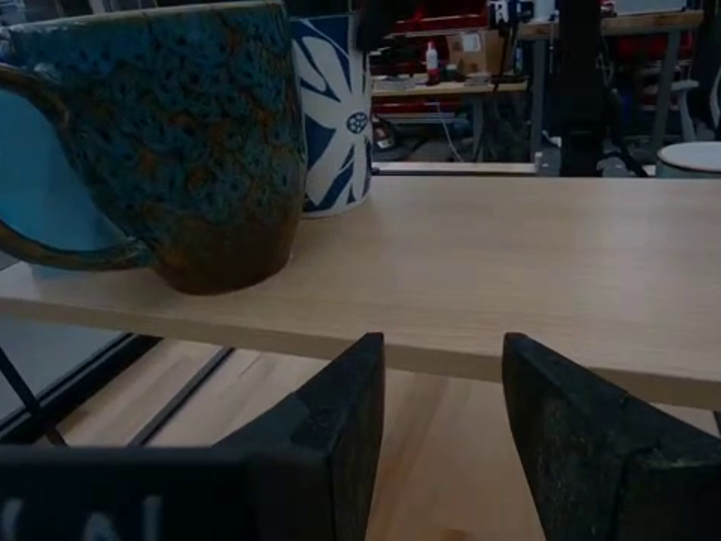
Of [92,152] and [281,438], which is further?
[92,152]

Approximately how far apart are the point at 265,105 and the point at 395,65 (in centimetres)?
329.7

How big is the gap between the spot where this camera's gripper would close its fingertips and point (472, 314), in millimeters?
86

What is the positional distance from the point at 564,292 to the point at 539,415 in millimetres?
128

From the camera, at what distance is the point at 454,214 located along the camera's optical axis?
28.1 centimetres

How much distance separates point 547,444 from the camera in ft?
0.257

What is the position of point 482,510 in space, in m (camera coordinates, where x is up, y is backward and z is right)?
(-0.137, -0.269, 0.070)

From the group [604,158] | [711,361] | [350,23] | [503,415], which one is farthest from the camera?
[604,158]

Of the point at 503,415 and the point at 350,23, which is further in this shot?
the point at 503,415

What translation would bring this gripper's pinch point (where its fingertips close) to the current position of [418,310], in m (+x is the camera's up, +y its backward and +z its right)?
(0.004, -0.090, 0.003)

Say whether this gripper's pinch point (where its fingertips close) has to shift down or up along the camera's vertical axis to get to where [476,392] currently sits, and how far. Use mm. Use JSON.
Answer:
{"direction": "down", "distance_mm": 69}

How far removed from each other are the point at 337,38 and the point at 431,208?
0.351 feet

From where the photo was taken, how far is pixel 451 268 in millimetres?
225

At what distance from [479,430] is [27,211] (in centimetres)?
27.3

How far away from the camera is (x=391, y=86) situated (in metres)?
3.148

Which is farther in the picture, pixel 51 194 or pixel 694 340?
pixel 51 194

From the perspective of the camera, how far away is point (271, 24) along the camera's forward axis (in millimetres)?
184

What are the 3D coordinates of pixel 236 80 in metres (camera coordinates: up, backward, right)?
(0.068, -0.179, -0.044)

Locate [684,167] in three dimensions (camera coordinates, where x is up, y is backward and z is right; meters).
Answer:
(0.096, -0.426, 0.303)

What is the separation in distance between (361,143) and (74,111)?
0.161 meters

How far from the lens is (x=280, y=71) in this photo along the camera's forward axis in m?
0.194

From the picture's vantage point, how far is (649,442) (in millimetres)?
57

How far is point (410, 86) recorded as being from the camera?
10.162ft

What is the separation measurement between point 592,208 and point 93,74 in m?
0.242

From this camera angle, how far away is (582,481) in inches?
2.63

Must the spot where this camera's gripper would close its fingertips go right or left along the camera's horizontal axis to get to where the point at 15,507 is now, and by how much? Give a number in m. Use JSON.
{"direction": "left", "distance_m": 0.045}

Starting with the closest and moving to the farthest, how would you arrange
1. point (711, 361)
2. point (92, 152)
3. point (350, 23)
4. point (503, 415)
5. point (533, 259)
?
point (711, 361) < point (92, 152) < point (533, 259) < point (350, 23) < point (503, 415)
